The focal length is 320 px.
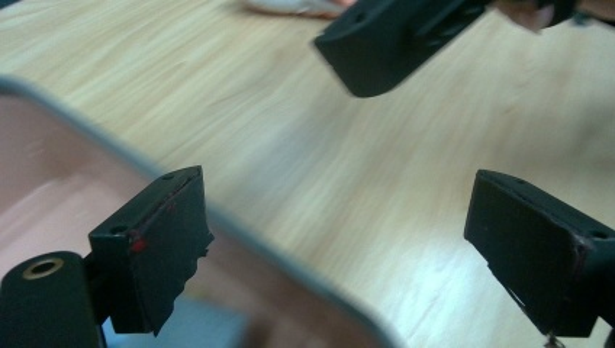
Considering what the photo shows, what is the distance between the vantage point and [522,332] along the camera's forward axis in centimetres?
20.6

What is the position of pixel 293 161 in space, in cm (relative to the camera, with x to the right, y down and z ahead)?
(-1.1, -1.0, 25.7)

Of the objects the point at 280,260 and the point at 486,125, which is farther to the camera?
the point at 486,125

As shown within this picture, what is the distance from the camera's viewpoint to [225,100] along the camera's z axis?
0.28 meters

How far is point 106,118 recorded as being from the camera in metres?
0.26

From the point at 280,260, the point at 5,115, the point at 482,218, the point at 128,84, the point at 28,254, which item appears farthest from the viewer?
the point at 128,84

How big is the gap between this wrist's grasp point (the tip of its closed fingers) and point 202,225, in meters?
0.05

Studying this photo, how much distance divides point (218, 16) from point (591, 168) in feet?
1.30

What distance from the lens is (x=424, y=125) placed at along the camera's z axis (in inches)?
11.44

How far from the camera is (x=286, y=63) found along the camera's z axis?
316 mm

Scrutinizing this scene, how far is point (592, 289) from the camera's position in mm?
61

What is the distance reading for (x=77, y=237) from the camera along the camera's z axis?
0.21 metres

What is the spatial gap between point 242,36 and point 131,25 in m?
0.12

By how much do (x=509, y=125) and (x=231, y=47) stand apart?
0.28 metres

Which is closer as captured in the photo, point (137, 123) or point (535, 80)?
point (137, 123)

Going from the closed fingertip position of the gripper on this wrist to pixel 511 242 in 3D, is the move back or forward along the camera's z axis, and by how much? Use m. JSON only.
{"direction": "back", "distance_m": 0.036}

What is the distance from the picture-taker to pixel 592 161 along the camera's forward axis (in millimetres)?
288

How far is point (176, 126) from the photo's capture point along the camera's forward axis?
0.865ft

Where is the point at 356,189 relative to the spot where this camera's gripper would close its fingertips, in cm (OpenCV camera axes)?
(2.9, 0.4, 13.6)

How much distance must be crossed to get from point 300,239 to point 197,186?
0.14 metres

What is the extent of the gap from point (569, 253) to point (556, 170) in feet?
0.91

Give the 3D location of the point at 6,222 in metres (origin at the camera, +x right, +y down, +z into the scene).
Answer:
(-0.199, 0.032, 0.207)

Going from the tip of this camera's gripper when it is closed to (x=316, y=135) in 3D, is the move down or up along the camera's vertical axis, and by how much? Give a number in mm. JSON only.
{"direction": "up", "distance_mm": 41}

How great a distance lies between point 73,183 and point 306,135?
18.0cm

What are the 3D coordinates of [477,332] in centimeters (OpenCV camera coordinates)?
(11.1, 10.3, 20.4)

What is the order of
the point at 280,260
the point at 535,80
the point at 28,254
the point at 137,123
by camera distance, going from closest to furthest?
the point at 280,260 → the point at 28,254 → the point at 137,123 → the point at 535,80

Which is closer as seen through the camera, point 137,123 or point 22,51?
point 137,123
